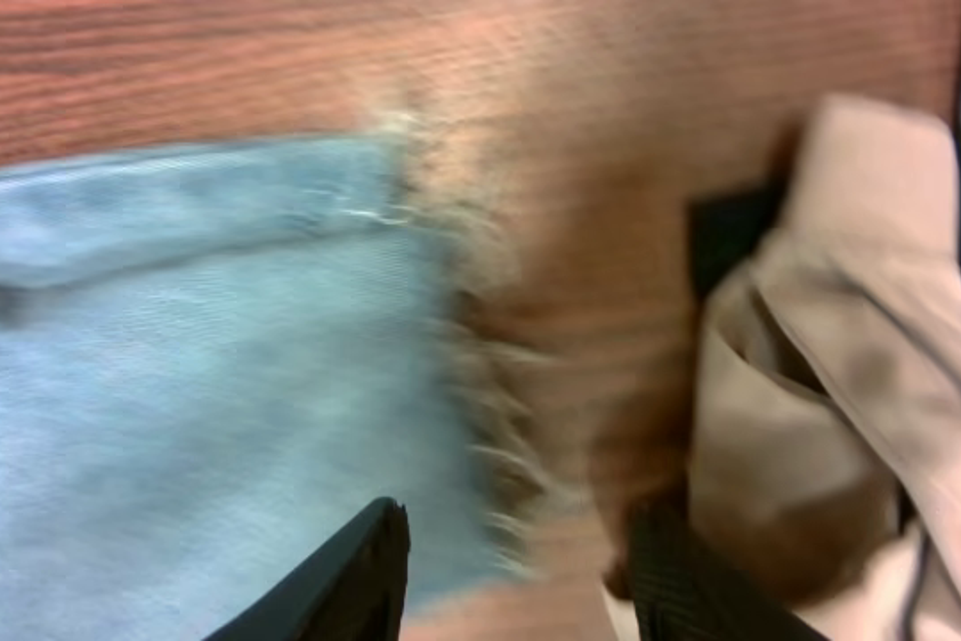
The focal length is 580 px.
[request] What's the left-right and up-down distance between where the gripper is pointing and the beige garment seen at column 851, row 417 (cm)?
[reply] Slide 6.5 centimeters right and 0.8 centimeters up.
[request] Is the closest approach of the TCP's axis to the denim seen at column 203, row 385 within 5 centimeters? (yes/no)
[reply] no
